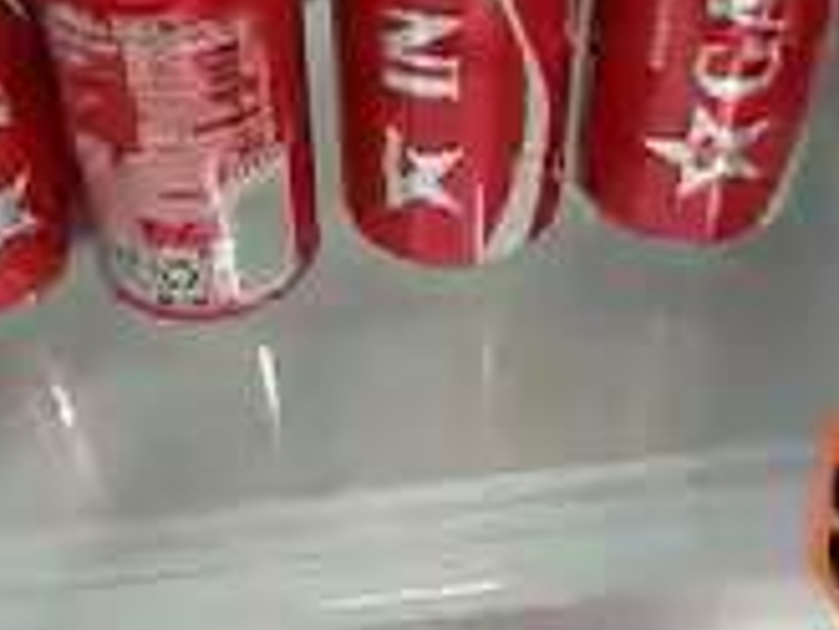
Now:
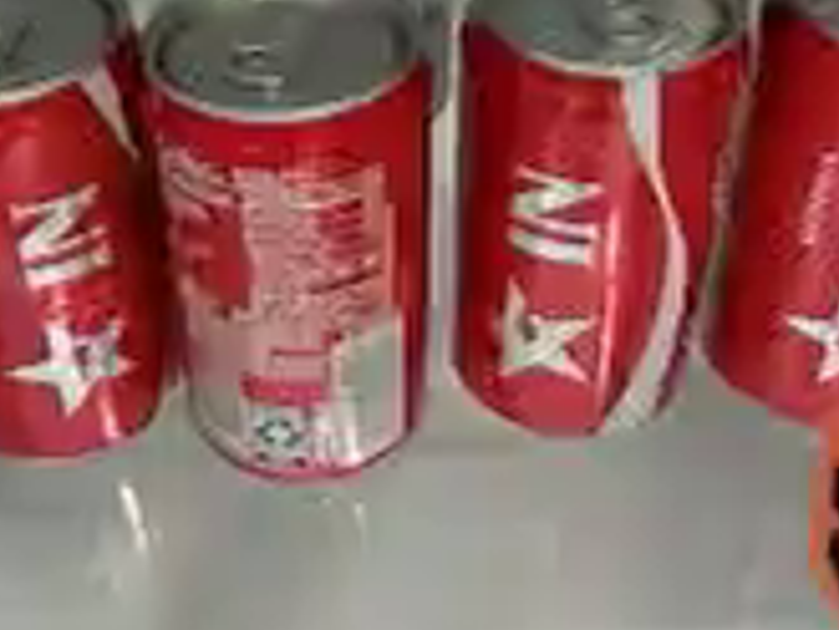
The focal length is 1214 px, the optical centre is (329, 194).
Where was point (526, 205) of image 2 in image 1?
[395, 45]
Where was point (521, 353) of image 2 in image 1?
[401, 188]
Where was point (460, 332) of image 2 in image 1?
[347, 180]
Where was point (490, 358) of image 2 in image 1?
[375, 197]
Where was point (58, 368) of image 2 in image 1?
out of view
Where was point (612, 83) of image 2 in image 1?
out of view
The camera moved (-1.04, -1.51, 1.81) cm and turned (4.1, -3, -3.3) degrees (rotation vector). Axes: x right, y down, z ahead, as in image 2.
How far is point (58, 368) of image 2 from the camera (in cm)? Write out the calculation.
Match in image 1: out of view, so can't triangulate
Depth ≈ 26.0 cm
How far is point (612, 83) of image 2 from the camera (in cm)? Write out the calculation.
Match in image 1: out of view, so can't triangulate
Depth ≈ 22.6 cm
